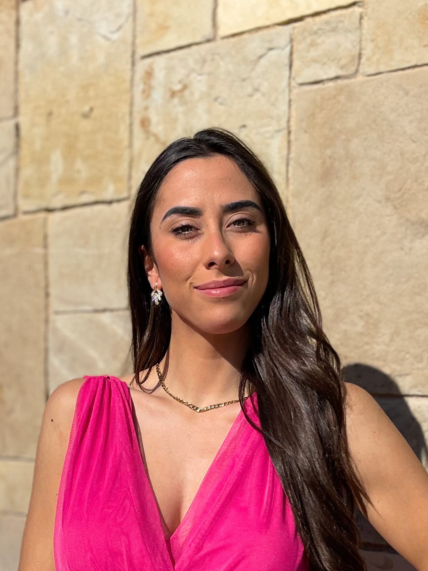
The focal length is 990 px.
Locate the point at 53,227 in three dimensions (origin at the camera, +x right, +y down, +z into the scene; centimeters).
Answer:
(-41, -14, 252)

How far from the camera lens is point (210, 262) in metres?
1.53

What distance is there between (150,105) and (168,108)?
6cm

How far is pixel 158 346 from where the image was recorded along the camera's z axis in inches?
69.6

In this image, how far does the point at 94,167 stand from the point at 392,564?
1.20m

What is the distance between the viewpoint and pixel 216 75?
7.16 feet

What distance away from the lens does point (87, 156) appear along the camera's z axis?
2451mm

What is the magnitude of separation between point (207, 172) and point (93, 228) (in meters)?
0.88

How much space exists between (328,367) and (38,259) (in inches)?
46.5

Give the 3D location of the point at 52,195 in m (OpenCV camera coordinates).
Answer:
(-0.41, -0.22, 2.53)

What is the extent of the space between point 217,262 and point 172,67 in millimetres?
879

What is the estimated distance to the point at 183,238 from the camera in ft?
5.17

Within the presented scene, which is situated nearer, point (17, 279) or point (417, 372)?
point (417, 372)

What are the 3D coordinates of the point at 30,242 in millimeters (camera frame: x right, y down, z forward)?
(-478, -108, 2584)

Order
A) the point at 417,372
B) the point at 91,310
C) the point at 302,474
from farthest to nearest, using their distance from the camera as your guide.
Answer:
the point at 91,310 > the point at 417,372 > the point at 302,474

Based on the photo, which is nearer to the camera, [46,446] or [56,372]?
[46,446]

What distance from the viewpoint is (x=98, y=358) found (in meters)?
2.36

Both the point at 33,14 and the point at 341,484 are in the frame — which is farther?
the point at 33,14

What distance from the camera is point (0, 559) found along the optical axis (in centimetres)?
256

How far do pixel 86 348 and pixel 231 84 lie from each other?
710 millimetres

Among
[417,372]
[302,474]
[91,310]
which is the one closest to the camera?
[302,474]

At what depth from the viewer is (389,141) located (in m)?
1.88

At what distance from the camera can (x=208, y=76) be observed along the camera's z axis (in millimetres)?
2197
